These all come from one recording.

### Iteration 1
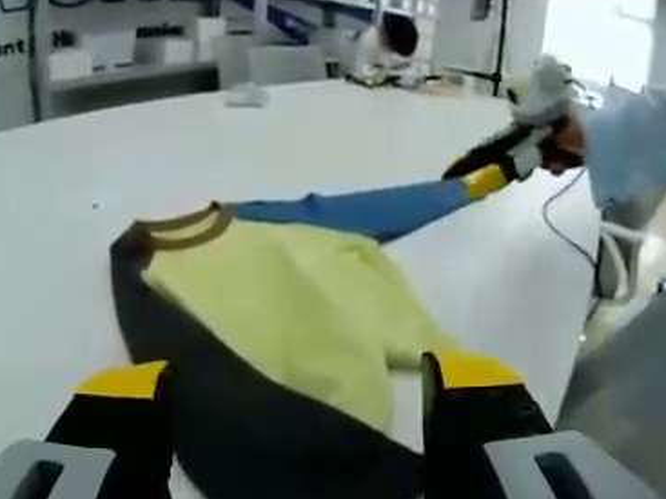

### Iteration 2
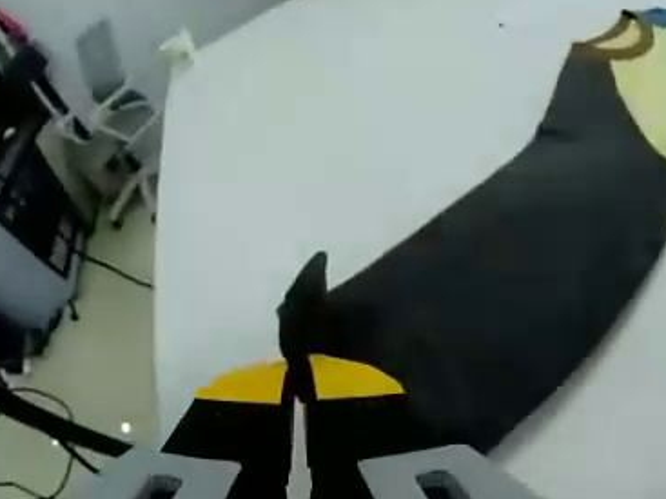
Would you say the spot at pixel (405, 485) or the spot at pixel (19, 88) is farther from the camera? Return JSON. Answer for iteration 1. {"value": "spot at pixel (19, 88)"}
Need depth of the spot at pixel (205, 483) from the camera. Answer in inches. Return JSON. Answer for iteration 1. {"value_in": 7.9}
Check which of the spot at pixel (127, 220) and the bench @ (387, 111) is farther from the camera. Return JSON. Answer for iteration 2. {"value": "spot at pixel (127, 220)"}
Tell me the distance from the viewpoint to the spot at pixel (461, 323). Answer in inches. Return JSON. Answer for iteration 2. {"value_in": 7.9}
